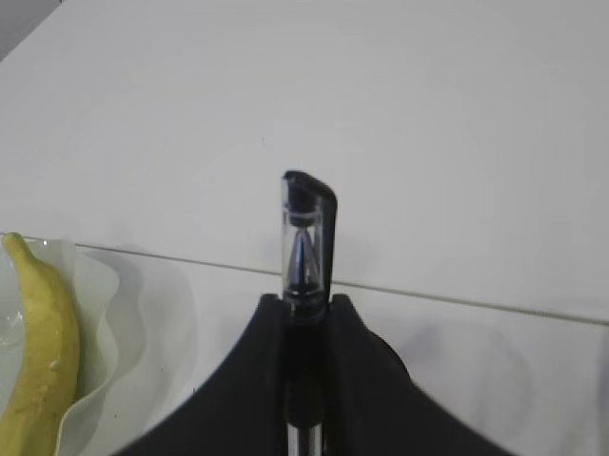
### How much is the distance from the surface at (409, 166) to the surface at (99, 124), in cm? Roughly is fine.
41 cm.

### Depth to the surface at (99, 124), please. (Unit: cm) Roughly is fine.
62 cm.

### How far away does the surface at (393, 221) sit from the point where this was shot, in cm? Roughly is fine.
42 cm.

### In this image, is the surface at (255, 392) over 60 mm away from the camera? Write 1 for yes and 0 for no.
1

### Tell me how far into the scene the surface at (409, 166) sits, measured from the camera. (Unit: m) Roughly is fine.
0.46 m.

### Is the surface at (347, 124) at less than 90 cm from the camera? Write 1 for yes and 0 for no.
1

